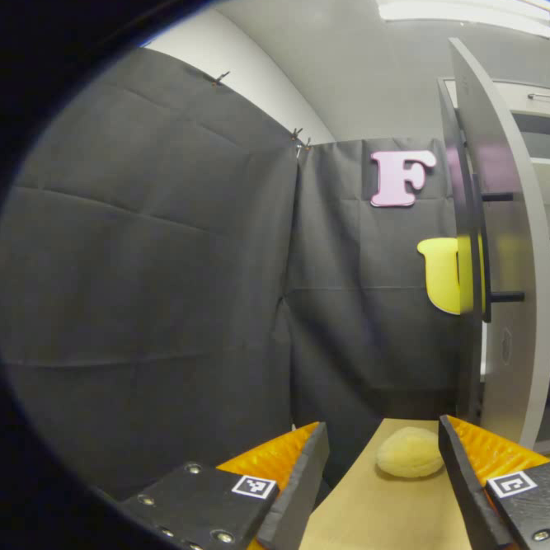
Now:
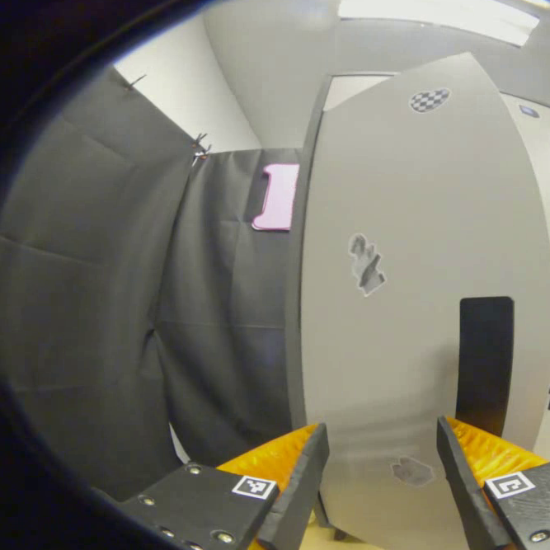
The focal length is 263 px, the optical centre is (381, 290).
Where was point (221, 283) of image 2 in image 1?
[349, 252]
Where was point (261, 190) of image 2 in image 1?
[373, 174]
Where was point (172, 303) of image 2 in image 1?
[299, 272]
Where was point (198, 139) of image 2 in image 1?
[295, 133]
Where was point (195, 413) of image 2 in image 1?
[317, 376]
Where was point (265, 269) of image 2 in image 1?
[390, 238]
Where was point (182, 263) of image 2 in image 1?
[307, 236]
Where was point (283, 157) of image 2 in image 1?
[383, 146]
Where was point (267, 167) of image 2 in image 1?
[374, 155]
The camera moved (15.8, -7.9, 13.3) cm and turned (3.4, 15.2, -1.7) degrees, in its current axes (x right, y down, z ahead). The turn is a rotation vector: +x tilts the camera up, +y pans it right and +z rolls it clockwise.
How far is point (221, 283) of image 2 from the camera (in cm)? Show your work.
Same point in image 1: (349, 252)
Lens distortion: too large to triangulate
Depth ≈ 71.1 cm
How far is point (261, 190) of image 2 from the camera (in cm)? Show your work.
Same point in image 1: (373, 174)
Lens distortion: too large to triangulate
Depth ≈ 80.9 cm
